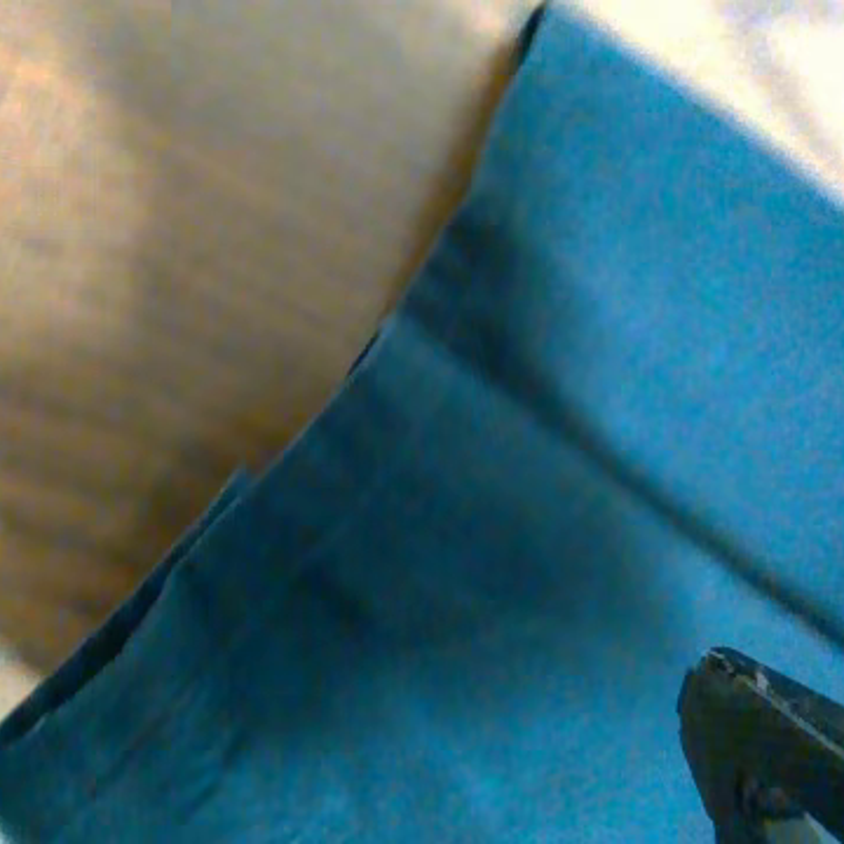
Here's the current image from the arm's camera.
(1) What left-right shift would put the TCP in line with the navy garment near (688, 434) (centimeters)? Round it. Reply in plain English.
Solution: The lateral move that lines the hand up with the navy garment near (688, 434) is 9cm right.
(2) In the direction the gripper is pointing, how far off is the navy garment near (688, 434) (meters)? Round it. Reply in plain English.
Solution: The remaining forward travel before the fingers are even with the navy garment near (688, 434) is 0.10m.
